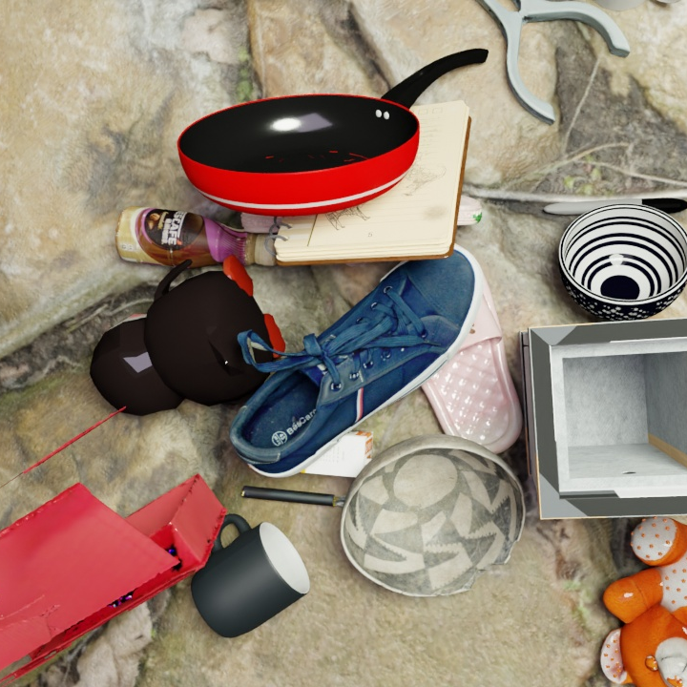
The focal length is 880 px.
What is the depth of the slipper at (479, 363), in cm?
87.4
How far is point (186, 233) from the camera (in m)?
0.885
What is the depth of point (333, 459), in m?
0.875
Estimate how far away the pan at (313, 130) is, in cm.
80.5
